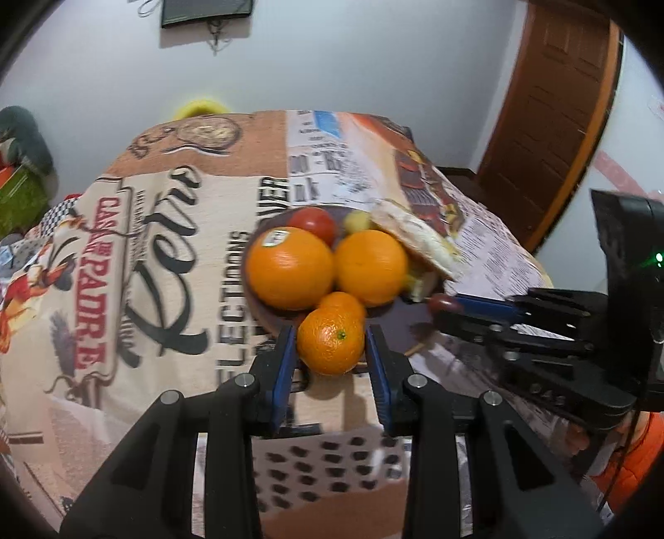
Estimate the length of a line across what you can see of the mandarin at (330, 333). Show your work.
Actual size ≈ 4.4 cm
Edge pixels: (330, 307), (330, 375)
Apparent size = 375 − 307 = 68 px
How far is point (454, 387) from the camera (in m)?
0.18
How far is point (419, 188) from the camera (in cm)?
40.1
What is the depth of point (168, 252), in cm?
22.5
